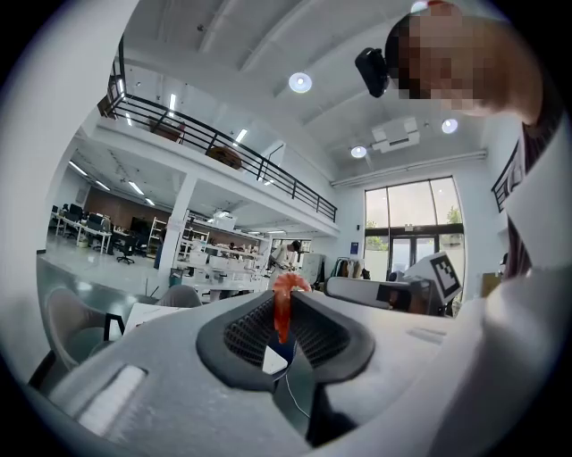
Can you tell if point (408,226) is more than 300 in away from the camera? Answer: nope
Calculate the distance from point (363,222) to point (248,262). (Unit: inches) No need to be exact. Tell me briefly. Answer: The distance of point (363,222) from point (248,262) is about 171 in.
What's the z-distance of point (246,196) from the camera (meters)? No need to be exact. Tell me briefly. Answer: From where the picture was taken, point (246,196) is about 2.87 m away.
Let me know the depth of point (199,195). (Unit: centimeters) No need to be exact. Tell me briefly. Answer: In this image, the depth of point (199,195) is roughly 360 cm.
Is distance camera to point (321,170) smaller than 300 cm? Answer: nope
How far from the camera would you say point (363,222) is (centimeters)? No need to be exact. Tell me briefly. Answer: The estimated depth of point (363,222) from the camera is 475 cm.
